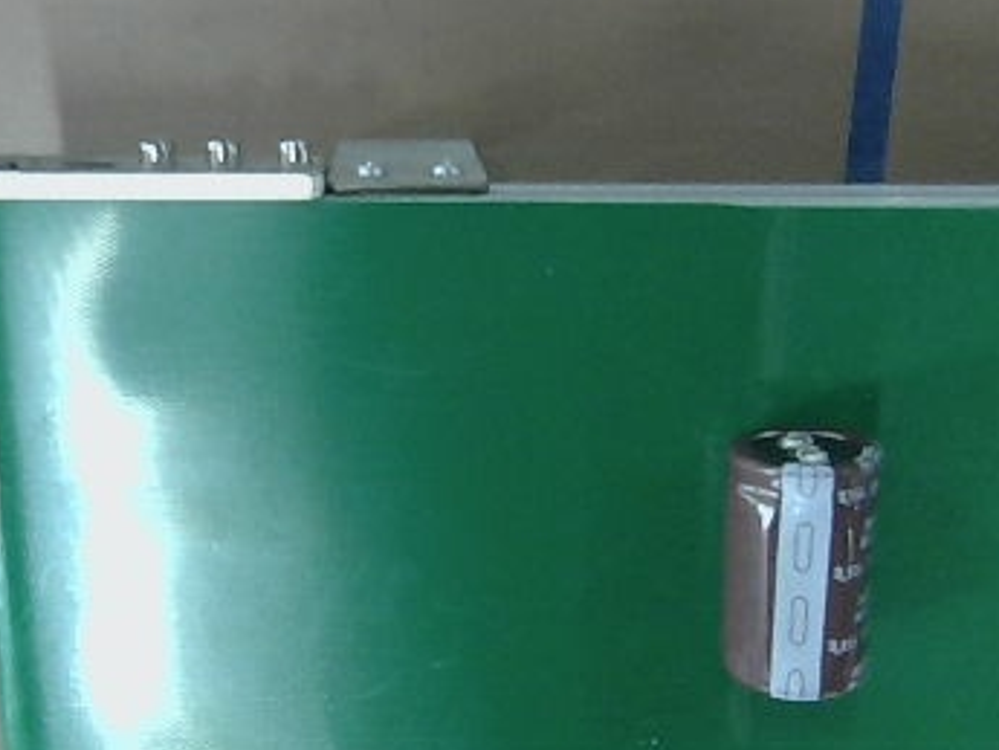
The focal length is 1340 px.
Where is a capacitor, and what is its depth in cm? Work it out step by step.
Pixel: (806, 485)
Edge pixels: (788, 699), (807, 431)
Size in pixels = sqrt((807 - 788)^2 + (699 - 431)^2) = 269 px
Physical size: about 5.9 cm
Distance from the camera = focal length * physical size / size in pixels = 1340 * 5.9 / 269 = 29.4 cm
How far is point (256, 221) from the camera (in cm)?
27.8
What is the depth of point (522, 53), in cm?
33.2
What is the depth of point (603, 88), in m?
0.33
